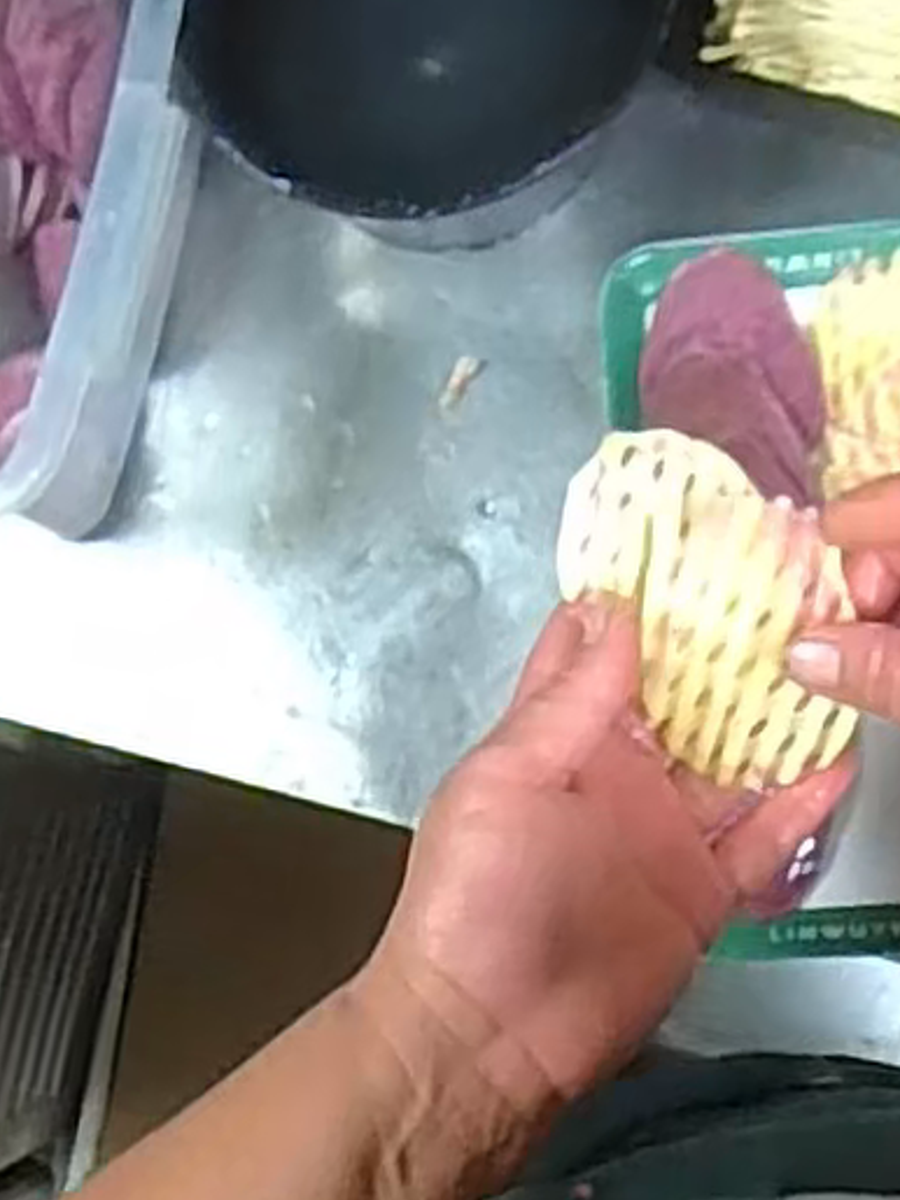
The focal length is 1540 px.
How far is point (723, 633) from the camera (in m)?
0.397
